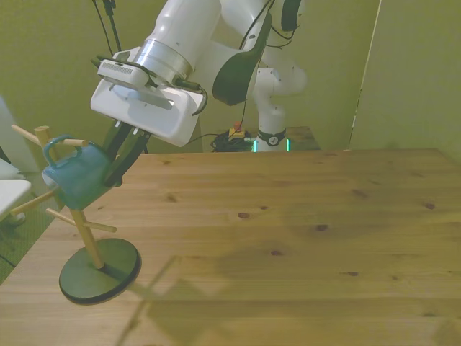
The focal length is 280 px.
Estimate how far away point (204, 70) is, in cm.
50.1
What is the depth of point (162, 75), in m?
0.41
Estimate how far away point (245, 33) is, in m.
0.62
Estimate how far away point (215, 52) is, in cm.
49.8
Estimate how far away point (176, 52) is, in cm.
41.7
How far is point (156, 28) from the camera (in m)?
0.43
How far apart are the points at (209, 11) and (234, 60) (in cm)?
8.8
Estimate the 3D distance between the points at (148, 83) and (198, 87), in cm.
7.6
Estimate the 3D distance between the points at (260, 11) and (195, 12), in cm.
22.0
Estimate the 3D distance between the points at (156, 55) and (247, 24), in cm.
27.4
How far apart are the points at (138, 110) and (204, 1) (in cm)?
19.3
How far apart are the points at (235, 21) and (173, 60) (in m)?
0.29
